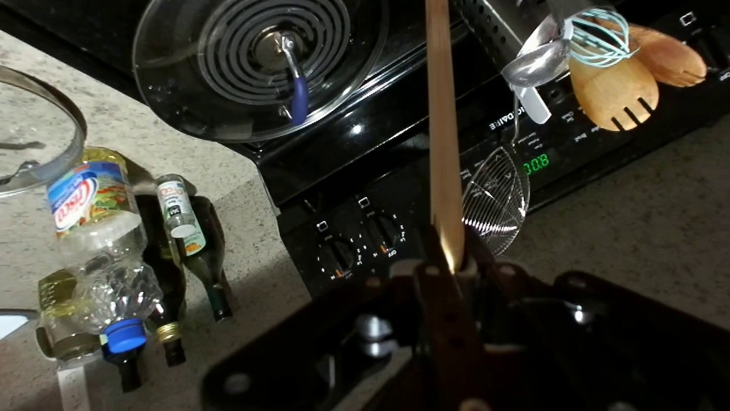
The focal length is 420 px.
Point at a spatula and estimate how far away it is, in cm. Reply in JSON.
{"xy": [617, 90], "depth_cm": 38.1}
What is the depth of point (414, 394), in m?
0.08
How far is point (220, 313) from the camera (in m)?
0.74
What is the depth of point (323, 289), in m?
0.60
